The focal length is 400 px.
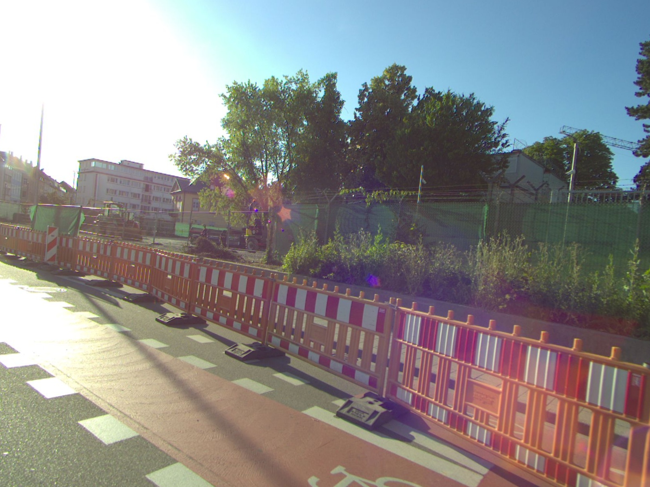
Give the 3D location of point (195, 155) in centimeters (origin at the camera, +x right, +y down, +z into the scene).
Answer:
(-1364, -889, 4185)

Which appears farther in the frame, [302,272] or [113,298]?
[302,272]

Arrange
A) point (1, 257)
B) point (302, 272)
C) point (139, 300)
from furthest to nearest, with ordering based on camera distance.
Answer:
point (1, 257) > point (302, 272) > point (139, 300)

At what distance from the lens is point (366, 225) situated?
37.8 ft

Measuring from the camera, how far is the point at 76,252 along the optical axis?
37.5ft

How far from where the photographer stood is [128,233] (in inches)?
1161

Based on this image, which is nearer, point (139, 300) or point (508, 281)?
point (508, 281)

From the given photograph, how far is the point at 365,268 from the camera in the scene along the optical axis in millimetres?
9173

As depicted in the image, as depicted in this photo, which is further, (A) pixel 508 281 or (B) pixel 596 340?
(A) pixel 508 281

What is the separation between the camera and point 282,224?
13.7 meters

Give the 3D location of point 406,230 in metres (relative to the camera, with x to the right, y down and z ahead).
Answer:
(2.16, -0.32, 10.76)

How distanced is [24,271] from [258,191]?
39.8 metres

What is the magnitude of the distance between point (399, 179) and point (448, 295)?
21.9m

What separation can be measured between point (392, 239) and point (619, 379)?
5.95 meters

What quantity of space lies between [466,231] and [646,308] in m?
3.99

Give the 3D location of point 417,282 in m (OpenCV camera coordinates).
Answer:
(1.87, 0.77, 8.21)

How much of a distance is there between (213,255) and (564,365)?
38.5ft

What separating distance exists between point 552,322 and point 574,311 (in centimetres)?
35

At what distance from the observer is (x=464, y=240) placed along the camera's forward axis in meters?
9.76

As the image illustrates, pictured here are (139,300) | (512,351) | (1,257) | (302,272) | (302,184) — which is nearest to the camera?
(512,351)

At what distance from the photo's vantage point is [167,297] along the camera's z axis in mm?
7952

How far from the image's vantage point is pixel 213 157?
143 feet

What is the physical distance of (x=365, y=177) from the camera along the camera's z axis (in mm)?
34894
